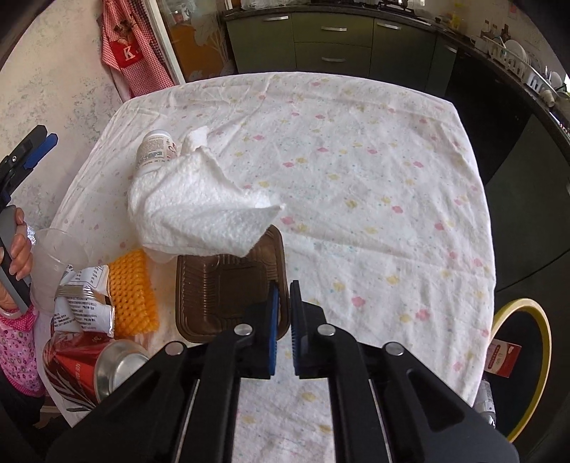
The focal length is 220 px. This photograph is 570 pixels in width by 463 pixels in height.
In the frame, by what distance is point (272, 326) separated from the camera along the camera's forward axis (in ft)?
0.273

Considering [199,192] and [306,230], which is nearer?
[199,192]

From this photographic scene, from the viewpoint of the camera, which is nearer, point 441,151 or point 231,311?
point 231,311

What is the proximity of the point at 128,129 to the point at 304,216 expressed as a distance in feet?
1.169

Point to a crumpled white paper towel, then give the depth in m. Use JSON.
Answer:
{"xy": [200, 210], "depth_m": 0.119}

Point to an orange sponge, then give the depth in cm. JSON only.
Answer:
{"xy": [134, 292], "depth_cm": 13.3}

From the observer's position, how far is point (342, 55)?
0.963 metres

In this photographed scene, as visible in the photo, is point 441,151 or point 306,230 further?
point 441,151

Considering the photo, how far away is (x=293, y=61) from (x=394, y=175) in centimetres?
136.0

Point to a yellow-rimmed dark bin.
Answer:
[524,363]

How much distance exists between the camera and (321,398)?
108mm

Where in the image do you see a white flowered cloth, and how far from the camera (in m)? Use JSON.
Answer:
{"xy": [374, 171], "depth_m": 0.182}

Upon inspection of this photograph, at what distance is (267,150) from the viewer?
0.208m

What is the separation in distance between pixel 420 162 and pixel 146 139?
283 millimetres

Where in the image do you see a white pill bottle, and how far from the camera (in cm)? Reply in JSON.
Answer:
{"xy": [155, 151], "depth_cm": 16.6}

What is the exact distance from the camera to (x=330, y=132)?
21.2 centimetres

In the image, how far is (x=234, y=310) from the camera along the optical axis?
0.437 feet

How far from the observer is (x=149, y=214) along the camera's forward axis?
0.113 metres

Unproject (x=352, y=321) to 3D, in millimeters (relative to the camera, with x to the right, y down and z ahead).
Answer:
(45, 57, 129)

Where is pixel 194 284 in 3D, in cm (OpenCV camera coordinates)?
(-6.0, 3.4, 13.8)

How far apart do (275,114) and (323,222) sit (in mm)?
159

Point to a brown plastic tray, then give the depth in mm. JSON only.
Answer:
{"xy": [221, 285], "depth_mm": 141}

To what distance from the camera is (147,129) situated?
0.270m
